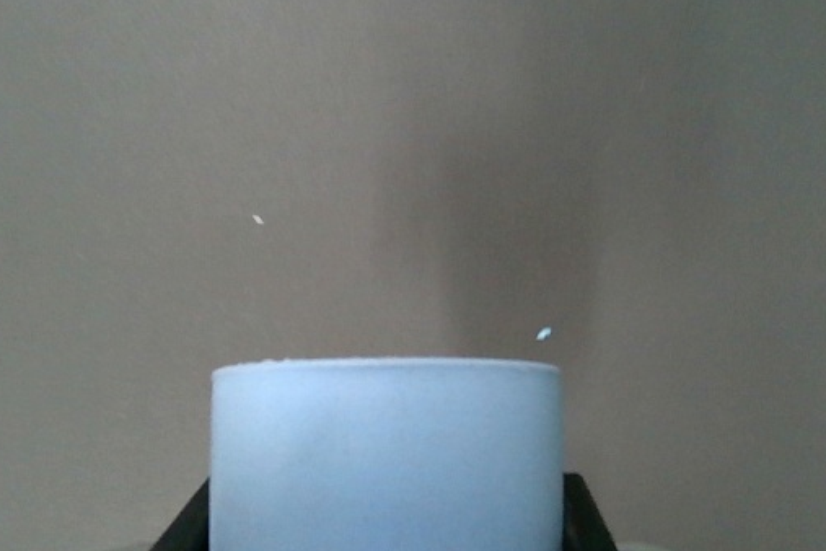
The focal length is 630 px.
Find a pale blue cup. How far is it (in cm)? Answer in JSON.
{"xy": [385, 491], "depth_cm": 9.9}
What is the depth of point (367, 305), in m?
0.31
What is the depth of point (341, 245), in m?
0.31
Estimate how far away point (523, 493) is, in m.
0.11
